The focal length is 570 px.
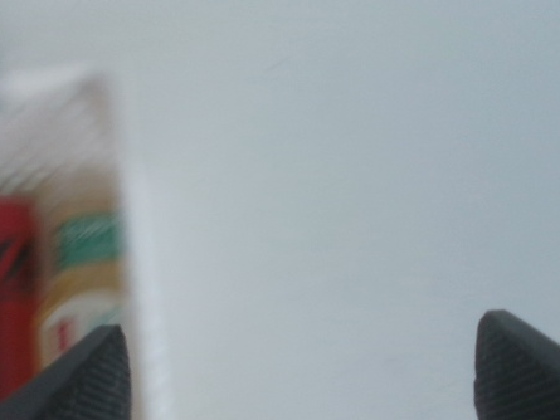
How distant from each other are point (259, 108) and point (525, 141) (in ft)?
0.66

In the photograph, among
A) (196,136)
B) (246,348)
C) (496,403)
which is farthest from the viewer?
(196,136)

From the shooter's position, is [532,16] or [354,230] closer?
[354,230]

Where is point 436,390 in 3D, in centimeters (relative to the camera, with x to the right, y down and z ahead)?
(10.5, 12.2, 38.2)

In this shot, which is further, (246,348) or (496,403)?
(246,348)

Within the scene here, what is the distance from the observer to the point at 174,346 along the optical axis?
0.38m

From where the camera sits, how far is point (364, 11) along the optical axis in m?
0.44

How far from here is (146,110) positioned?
0.42 metres

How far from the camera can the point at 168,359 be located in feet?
1.25

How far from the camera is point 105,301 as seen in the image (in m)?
0.31

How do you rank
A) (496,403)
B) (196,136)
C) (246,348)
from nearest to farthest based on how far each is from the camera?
(496,403)
(246,348)
(196,136)

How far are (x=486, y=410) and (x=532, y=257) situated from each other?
323 mm

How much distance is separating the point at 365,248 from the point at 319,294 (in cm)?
4.7

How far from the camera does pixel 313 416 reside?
376 mm

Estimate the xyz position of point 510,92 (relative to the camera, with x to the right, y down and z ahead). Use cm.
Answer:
(17.5, -9.0, 43.5)

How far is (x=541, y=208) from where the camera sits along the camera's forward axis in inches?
16.33

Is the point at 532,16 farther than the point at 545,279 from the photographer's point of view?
Yes

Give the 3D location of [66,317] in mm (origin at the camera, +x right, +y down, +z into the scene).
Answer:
(-116, 58, 311)

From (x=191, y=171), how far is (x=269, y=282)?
0.10m

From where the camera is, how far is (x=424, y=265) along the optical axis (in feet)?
1.32

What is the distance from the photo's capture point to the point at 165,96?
0.42 meters

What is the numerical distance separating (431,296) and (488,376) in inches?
11.54

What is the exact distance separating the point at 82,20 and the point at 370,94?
0.22 metres
